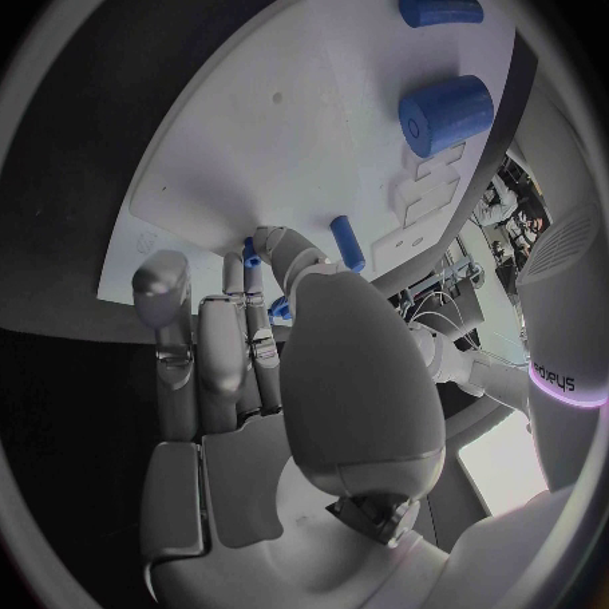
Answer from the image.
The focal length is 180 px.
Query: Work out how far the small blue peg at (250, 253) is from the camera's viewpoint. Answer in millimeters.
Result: Around 110 millimeters.
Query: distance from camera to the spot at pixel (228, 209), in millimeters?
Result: The camera is 87 millimeters from the spot at pixel (228, 209).
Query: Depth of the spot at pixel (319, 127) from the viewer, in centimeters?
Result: Around 7 centimeters.
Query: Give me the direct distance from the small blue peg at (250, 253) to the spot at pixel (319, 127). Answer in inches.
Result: Somewhere around 3 inches.
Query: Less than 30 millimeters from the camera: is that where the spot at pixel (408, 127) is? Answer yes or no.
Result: No.
